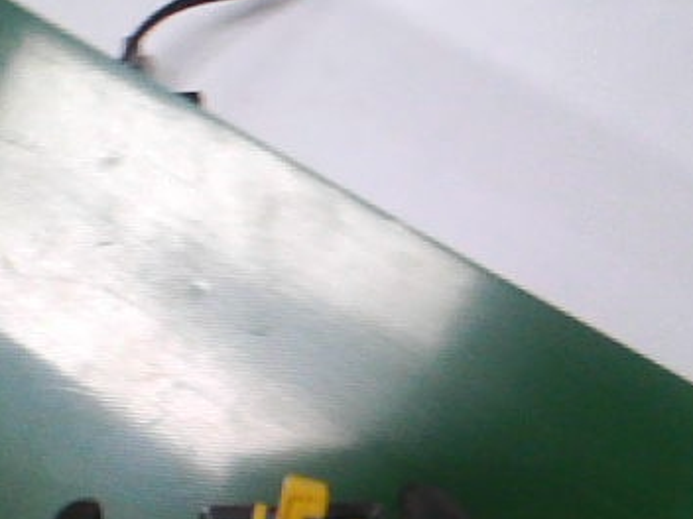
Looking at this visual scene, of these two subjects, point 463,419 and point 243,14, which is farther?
point 243,14

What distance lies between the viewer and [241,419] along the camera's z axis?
0.665 feet

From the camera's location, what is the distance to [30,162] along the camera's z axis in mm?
213

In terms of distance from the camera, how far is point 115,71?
8.58 inches

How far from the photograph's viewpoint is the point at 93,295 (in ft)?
0.679

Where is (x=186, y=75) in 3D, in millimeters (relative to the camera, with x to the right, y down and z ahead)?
(-49, -56, 294)

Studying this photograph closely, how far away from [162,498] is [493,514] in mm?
68

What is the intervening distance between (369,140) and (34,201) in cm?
11.3

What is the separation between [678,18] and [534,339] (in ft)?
0.464

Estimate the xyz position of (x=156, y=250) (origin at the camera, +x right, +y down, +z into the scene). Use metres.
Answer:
(-0.042, -0.002, 0.210)

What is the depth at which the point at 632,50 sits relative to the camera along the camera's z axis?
0.986 ft

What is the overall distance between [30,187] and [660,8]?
0.195 metres

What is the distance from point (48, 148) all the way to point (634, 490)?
5.69 inches

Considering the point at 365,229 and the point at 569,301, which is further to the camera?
the point at 569,301

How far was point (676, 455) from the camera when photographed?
20.4cm

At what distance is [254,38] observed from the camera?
0.297 meters

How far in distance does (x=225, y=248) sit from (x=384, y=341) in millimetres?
40

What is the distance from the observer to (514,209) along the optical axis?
289 mm

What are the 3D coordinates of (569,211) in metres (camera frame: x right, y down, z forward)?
(0.064, -0.014, 0.289)

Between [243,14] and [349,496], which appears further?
[243,14]

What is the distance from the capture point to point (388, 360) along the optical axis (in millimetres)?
206
